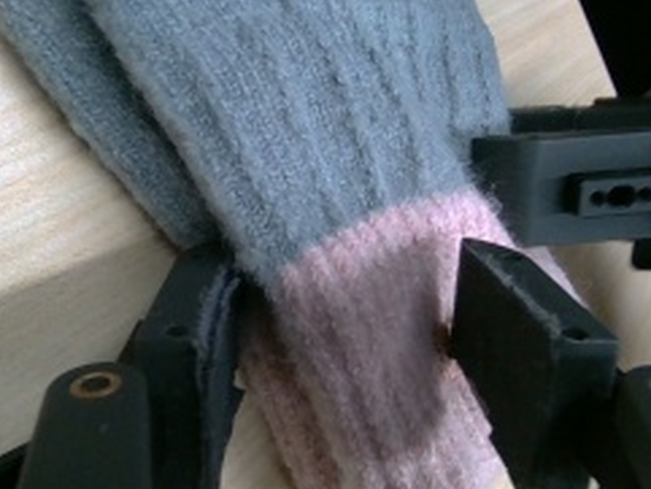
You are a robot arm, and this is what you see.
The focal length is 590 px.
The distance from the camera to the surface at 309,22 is 11 centimetres.
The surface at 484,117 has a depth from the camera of 15 centimetres.
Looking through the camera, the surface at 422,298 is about 12 centimetres away.
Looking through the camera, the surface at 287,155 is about 10 centimetres away.
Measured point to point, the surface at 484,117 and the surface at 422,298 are 5 centimetres apart.
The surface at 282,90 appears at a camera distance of 11 centimetres.
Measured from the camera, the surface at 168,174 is 10 centimetres away.
